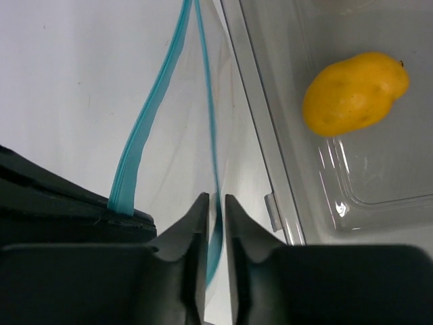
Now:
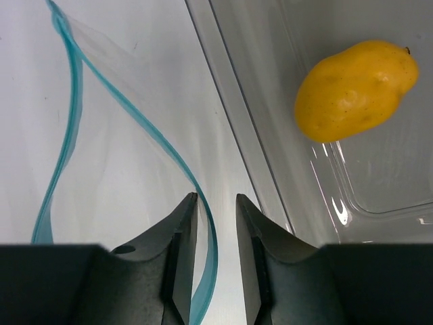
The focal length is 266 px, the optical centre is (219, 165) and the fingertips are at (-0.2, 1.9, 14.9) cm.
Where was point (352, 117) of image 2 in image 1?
[354, 116]
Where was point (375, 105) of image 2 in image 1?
[374, 108]
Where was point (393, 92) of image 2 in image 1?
[388, 97]
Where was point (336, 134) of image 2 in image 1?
[339, 130]
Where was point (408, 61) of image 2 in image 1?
[401, 72]
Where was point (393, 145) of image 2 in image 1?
[387, 144]
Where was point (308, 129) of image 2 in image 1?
[314, 124]
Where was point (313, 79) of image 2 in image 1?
[321, 81]
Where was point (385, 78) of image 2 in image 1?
[383, 85]
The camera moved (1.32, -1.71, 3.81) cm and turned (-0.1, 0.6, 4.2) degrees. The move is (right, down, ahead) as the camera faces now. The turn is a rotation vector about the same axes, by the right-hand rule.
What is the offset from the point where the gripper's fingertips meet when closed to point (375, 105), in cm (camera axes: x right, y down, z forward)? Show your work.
Same point in image 1: (374, 108)
Lens distortion: small
With the camera's turn undone = (374, 108) rotated by (0.1, -0.6, -4.2) degrees = (366, 97)
Parallax in x = 366 − 375 = -9 px, too small to triangulate
Depth ≈ 18.8 cm
Right of the camera ≈ 11.2 cm
Down from the camera ≈ -4.3 cm
Offset = (right, down, depth) − fingertips = (11.2, -4.3, 18.8) − (-0.2, 1.9, 14.9) = (11.4, -6.2, 3.9) cm
Would closing now pinch that exact spot? no
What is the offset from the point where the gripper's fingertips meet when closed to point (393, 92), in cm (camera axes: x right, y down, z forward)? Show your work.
Same point in image 1: (388, 97)
Lens distortion: small
With the camera's turn undone = (388, 97) rotated by (0.1, -0.6, -4.2) degrees = (379, 85)
Parallax in x = 379 − 393 = -14 px
Pixels from centre = 379 − 219 = 160 px
Depth = (focal length × move right − pixels from centre × move ahead) ÷ parallax = (266 × 1.32 − 160 × 3.81) ÷ (-14) = (351.12 − 609.6) ÷ (-14) = -258.48 ÷ (-14) = 18.5 cm
Right of the camera ≈ 12.3 cm
Down from the camera ≈ -5.2 cm
Offset = (right, down, depth) − fingertips = (12.3, -5.2, 18.5) − (-0.2, 1.9, 14.9) = (12.5, -7.1, 3.6) cm
Would closing now pinch that exact spot? no
